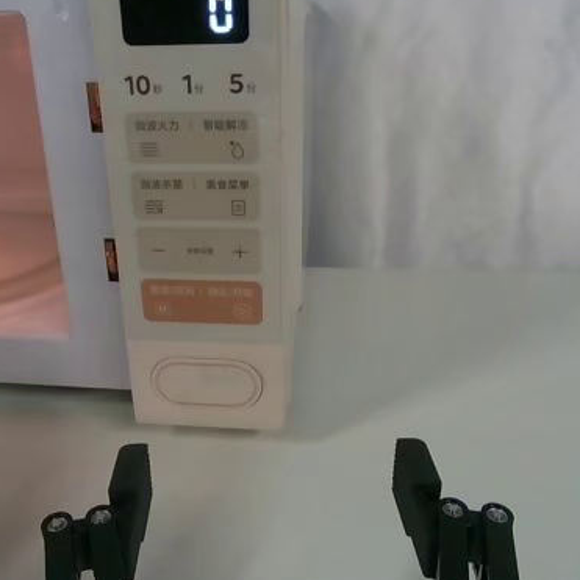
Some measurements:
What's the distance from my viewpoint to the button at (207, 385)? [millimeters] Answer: 315 mm
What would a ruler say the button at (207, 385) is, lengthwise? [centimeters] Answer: 5.7 cm
